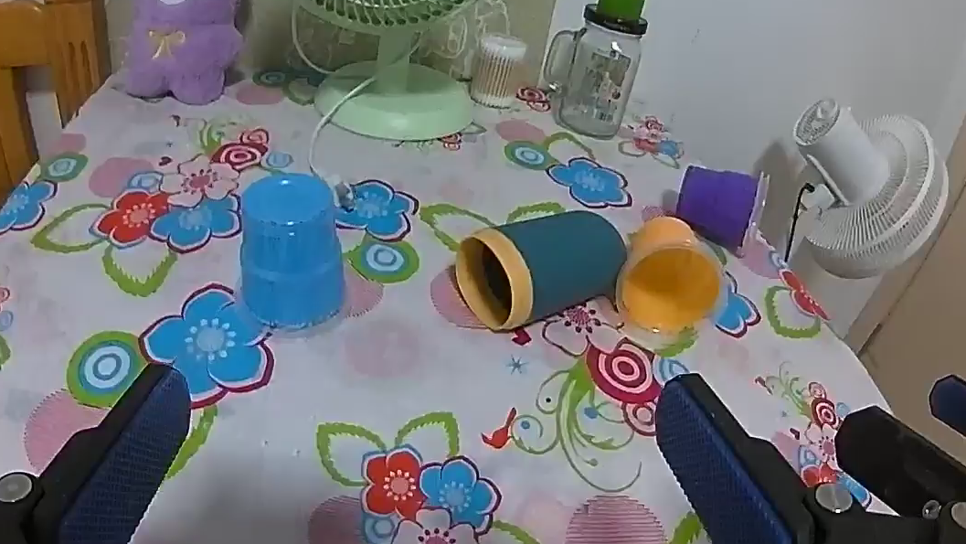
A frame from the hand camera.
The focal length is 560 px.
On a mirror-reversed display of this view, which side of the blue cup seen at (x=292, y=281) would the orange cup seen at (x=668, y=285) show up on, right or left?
left
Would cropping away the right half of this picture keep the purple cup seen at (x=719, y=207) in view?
no
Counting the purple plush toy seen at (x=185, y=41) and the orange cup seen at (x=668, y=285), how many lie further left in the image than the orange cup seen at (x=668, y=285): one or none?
one
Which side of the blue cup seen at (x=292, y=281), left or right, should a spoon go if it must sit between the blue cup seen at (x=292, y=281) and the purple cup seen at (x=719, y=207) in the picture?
right
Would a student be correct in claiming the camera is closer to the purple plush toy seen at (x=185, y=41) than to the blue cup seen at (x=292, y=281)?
no
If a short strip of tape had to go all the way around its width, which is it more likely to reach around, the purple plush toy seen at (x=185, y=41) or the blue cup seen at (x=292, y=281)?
the blue cup
